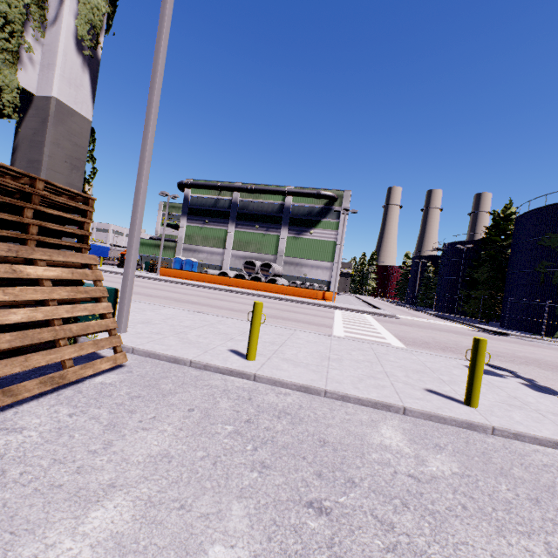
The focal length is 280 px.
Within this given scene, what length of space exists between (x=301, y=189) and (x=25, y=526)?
39.1m

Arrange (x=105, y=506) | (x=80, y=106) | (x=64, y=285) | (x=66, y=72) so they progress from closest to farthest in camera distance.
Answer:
(x=105, y=506) → (x=64, y=285) → (x=66, y=72) → (x=80, y=106)

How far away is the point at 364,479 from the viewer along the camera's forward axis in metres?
2.79

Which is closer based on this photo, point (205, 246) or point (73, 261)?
point (73, 261)

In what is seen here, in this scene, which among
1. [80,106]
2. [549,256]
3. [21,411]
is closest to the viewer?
[21,411]

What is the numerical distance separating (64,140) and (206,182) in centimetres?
3681

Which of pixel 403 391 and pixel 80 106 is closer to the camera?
pixel 403 391

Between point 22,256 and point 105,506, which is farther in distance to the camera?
point 22,256

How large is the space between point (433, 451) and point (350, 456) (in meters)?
1.21

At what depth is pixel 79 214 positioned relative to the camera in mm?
4922

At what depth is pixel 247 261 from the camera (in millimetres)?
34438

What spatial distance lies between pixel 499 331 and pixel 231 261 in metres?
32.0

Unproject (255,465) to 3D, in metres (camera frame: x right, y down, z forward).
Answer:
(-0.24, 1.85, 2.77)

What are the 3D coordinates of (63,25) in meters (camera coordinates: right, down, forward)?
(-4.67, -5.48, 6.04)

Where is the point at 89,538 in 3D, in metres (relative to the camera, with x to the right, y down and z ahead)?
(-1.25, 1.71, 1.84)

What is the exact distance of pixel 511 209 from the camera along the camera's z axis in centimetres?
3650

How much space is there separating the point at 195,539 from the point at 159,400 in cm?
213

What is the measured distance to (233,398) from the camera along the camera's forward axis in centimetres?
418

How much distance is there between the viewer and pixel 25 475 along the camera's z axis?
226 centimetres

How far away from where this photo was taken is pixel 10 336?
10.7ft

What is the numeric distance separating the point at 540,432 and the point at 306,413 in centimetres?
353

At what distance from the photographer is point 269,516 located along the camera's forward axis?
2.20 metres

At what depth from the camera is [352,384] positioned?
511cm
